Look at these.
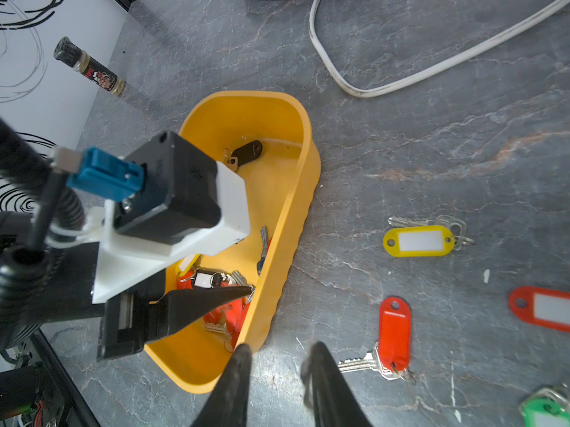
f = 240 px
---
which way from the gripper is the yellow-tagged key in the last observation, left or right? right
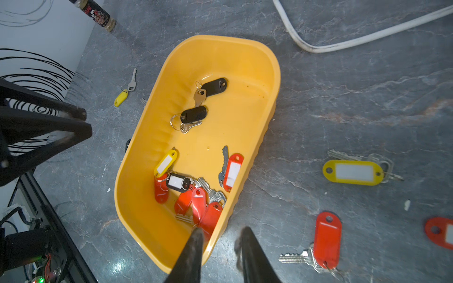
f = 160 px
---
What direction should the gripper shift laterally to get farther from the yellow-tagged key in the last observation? left
